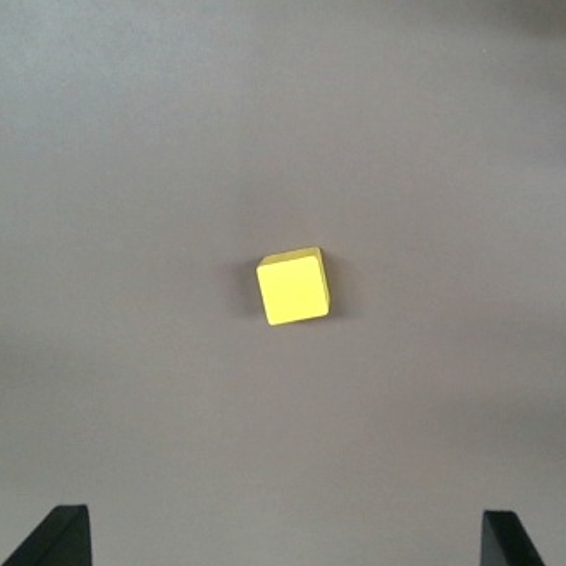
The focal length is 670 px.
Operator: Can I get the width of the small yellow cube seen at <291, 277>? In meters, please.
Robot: roughly 0.052 meters
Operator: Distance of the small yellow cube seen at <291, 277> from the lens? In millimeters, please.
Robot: roughly 524 millimeters
